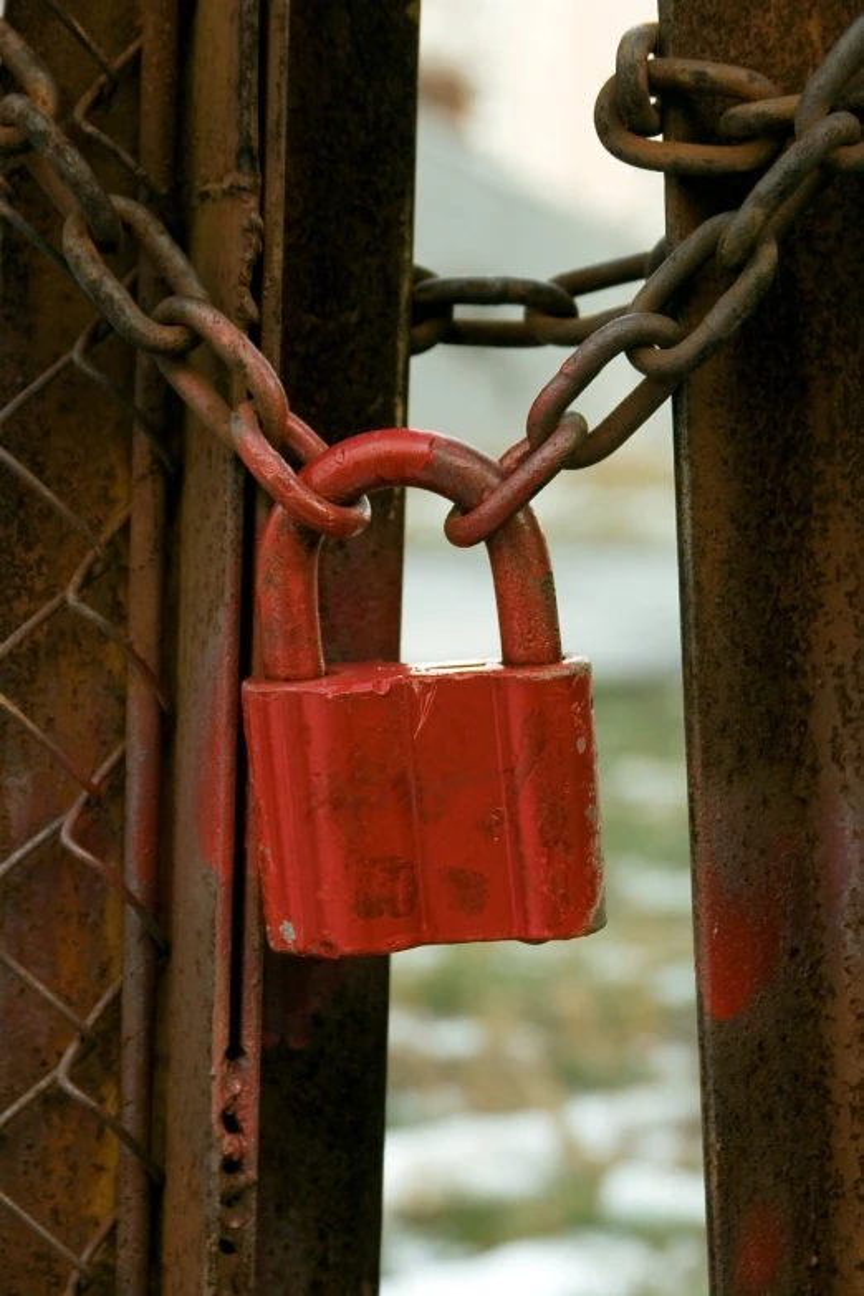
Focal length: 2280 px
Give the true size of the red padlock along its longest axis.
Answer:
Roughly 8.7 cm at its longest.
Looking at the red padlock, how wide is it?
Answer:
5.8 cm
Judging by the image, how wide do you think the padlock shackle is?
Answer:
The padlock shackle: about 4.9 cm.
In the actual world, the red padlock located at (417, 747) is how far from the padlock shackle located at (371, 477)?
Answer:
Around 4.7 cm, point to point.
